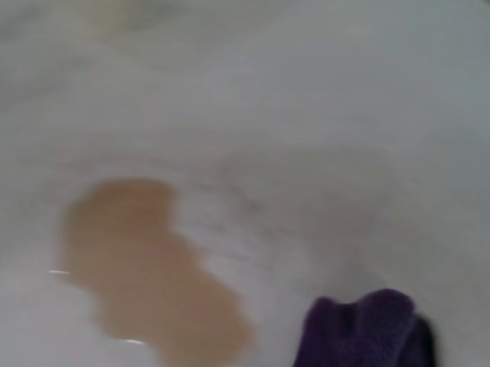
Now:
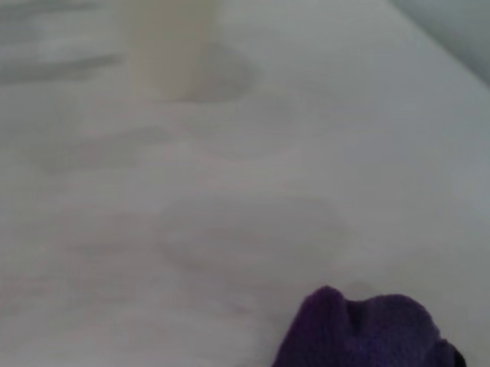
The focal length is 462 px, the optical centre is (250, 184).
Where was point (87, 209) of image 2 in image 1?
[58, 134]
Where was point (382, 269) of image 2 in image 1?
[308, 134]
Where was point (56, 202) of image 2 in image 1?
[32, 134]
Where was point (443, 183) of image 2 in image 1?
[365, 52]
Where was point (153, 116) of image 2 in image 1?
[102, 49]
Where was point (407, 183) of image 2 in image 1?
[331, 59]
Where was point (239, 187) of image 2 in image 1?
[182, 93]
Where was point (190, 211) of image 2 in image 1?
[142, 120]
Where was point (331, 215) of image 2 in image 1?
[264, 100]
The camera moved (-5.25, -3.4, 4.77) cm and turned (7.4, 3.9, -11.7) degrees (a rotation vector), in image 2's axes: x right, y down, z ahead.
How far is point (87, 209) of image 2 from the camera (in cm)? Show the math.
Match in image 1: (58, 134)
Lens distortion: small
With the camera's turn undone = (58, 134) rotated by (-7.4, -3.9, 11.7) degrees = (31, 151)
Parallax in y = 151 - 209 = -58 px
Pixels from centre = 151 - 184 = -33 px
Depth = (focal length × move down - pixels from centre × move ahead) / parallax = (462 × (-3.4) - (-33) × 4.77) / (-58) = (-1570.8 - (-157.41)) / (-58) = -1413.39 / (-58) = 24.4 cm
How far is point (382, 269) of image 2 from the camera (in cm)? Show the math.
Match in image 1: (308, 134)
Lens distortion: small
With the camera's turn undone = (308, 134) rotated by (-7.4, -3.9, 11.7) degrees = (279, 203)
Parallax in x = 279 - 382 = -103 px
Pixels from centre = 279 - 250 = 29 px
Depth = (focal length × move right - pixels from centre × move ahead) / parallax = (462 × (-5.25) - 29 × 4.77) / (-103) = (-2425.5 - 138.33) / (-103) = -2563.83 / (-103) = 24.9 cm
